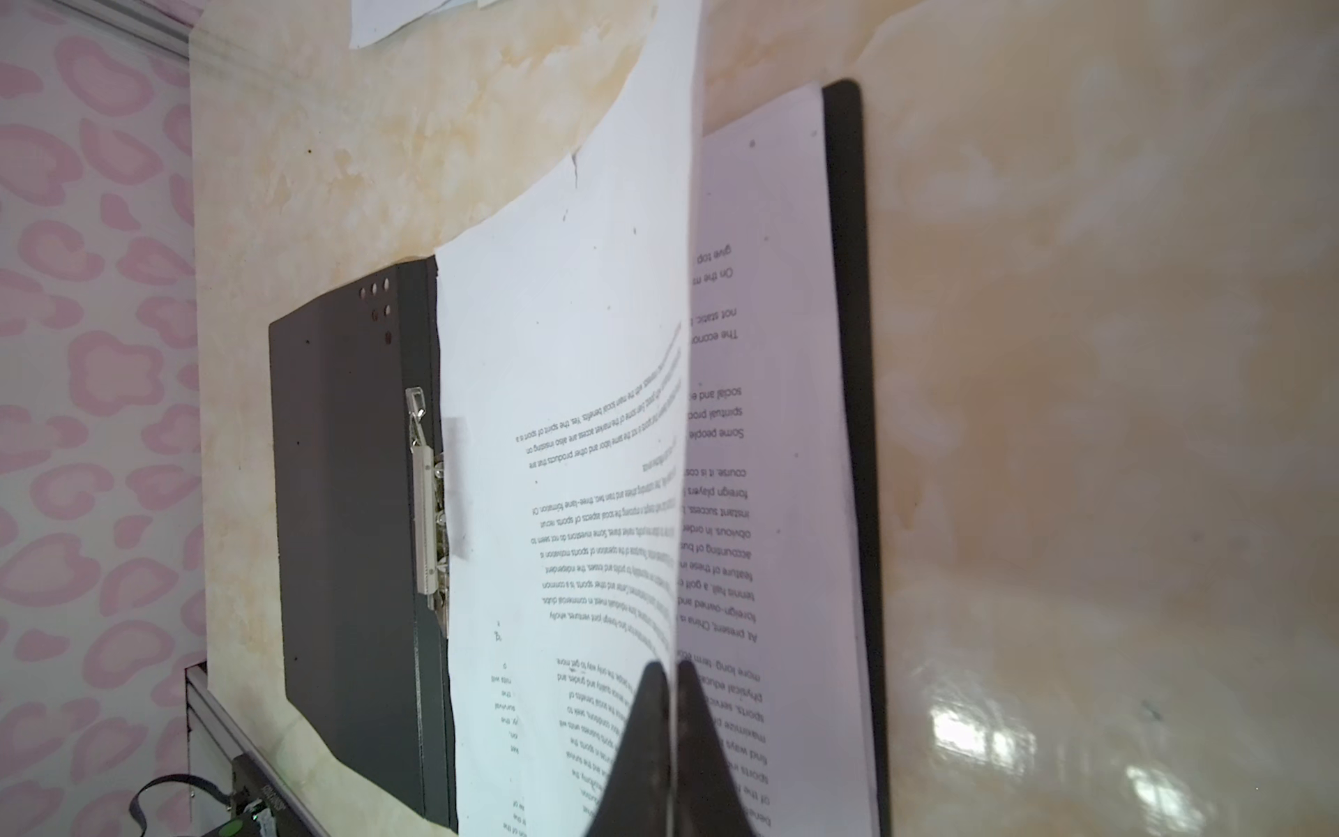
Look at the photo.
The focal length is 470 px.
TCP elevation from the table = 71 mm
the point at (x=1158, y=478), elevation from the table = 0 mm
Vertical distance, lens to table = 148 mm
